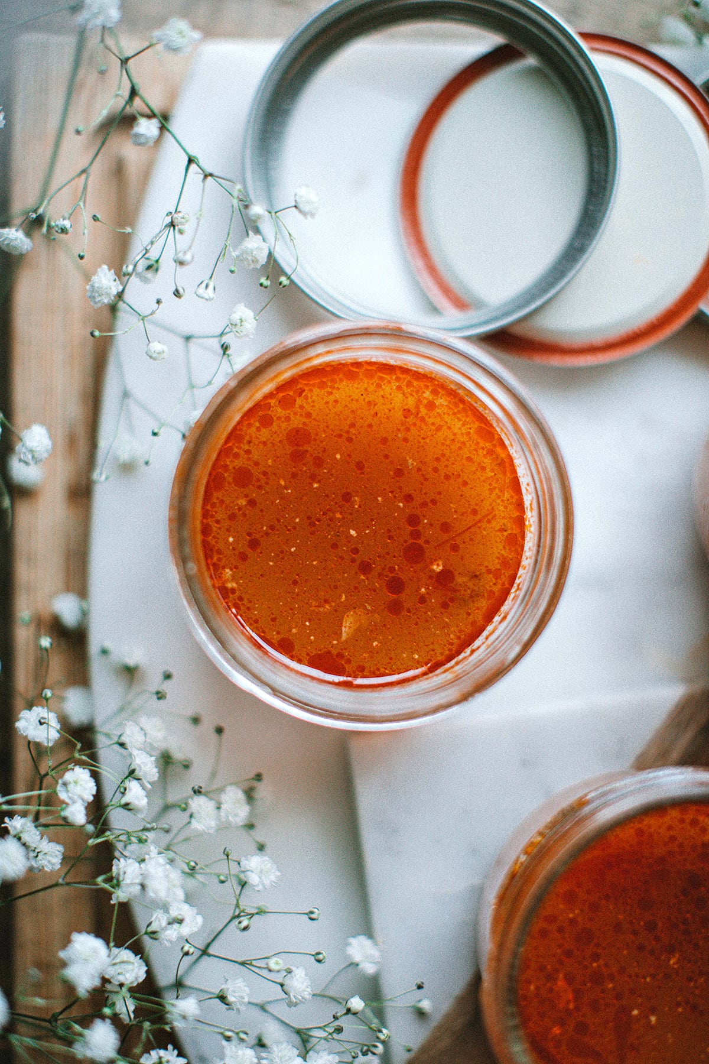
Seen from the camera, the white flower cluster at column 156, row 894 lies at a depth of 9.0 in.
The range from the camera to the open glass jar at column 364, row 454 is 9.9 in.
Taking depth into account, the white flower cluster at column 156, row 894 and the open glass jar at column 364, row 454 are 4.0 in apart.
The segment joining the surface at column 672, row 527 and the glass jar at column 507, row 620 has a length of 2.1 in.
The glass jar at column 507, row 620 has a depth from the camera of 10.0 in.
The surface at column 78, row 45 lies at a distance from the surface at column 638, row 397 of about 6.3 in.
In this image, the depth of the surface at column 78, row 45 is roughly 10.8 in.
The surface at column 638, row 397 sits 10.9 in from the camera.
